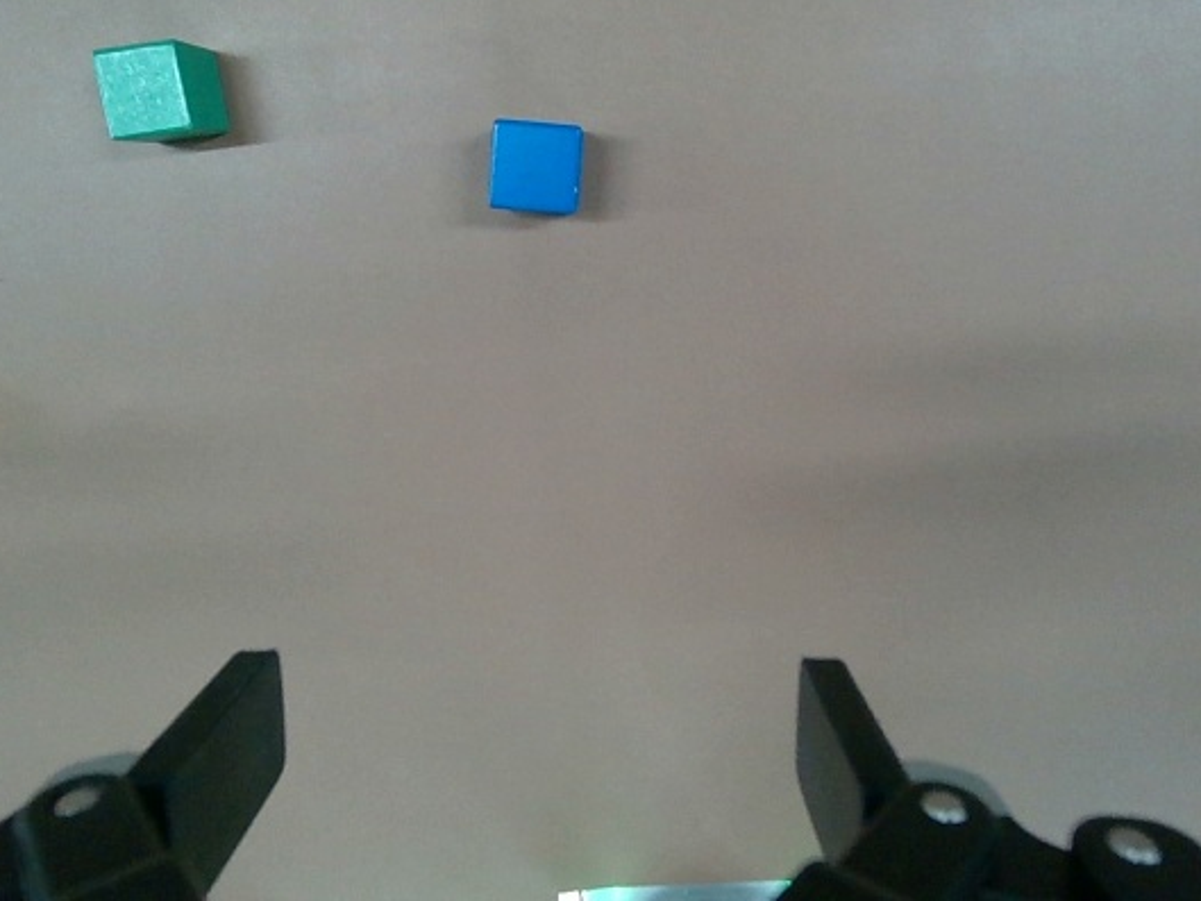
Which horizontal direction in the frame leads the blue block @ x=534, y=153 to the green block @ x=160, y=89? left
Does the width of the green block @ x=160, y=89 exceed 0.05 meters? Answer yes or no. Yes.
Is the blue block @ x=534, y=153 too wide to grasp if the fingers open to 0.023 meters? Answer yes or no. Yes.
